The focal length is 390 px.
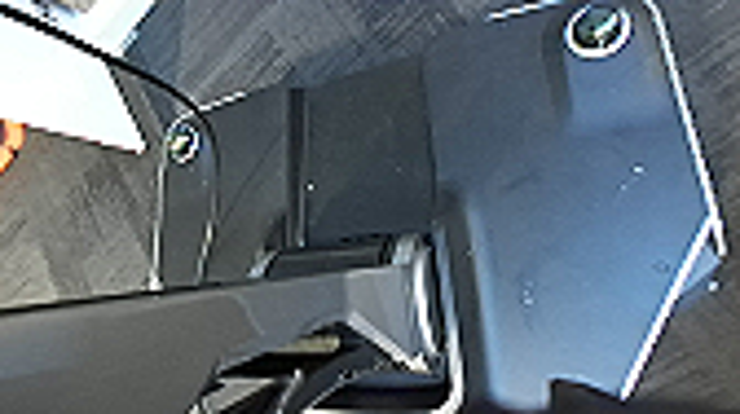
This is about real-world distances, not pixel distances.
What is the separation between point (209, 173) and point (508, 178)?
0.399 meters

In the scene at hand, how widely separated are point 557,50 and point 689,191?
182 millimetres

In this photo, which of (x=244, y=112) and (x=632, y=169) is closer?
(x=632, y=169)

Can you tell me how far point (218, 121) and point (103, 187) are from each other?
2.297 ft

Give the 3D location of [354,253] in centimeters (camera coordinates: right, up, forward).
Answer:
(-0.4, -3.9, 34.7)

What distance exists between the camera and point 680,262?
1.056 feet

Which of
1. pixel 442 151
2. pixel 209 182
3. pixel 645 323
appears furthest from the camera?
pixel 209 182

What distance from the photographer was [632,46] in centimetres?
36.9

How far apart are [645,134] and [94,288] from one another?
1234 mm

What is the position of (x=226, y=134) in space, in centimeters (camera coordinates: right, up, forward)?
(-19.2, 11.0, 55.7)

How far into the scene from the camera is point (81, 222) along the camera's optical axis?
42.58 inches

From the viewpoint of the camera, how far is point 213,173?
545 mm

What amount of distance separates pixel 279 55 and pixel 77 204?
0.747 m

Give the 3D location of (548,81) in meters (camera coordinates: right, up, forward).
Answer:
(0.194, 0.133, 0.394)

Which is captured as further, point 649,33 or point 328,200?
point 328,200

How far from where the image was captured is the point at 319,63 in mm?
825

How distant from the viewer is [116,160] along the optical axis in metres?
1.042

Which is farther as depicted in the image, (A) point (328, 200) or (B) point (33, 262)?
(B) point (33, 262)

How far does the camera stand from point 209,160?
551 mm

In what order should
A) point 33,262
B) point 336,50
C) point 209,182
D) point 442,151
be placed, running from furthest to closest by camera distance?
point 33,262 > point 336,50 > point 209,182 > point 442,151

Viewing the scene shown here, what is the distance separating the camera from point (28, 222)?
117.3cm

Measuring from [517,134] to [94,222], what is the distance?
3.680 ft

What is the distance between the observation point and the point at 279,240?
0.487 metres
